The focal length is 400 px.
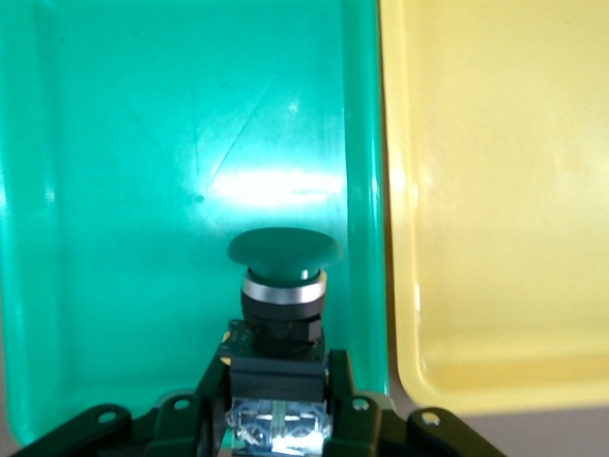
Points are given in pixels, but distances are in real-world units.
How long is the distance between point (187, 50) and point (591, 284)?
339 millimetres

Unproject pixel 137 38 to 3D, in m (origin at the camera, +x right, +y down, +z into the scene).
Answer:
(-0.116, -0.132, 0.279)

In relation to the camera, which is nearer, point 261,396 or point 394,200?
point 261,396

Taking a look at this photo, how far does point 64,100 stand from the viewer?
279 mm

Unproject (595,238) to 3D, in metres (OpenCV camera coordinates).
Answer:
(0.215, 0.008, 0.291)

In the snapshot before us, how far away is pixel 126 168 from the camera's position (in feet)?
0.926

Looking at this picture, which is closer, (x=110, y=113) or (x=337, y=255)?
(x=337, y=255)

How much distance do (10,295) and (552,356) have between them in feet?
1.247

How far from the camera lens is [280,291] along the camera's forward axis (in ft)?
0.418

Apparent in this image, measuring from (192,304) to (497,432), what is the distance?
0.247 metres

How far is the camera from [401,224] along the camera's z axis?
0.855ft

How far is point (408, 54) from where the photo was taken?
28.2 cm

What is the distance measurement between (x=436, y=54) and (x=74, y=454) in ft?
0.977

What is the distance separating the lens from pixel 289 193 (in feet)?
0.936

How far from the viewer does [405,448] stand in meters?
0.105

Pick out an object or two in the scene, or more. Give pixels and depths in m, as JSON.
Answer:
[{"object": "green-capped button", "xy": [284, 279], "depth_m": 0.131}, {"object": "yellow tray", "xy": [515, 186], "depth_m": 0.288}, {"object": "green tray", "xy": [122, 165], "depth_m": 0.282}]

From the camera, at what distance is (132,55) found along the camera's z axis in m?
0.279

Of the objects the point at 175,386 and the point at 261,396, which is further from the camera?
the point at 175,386
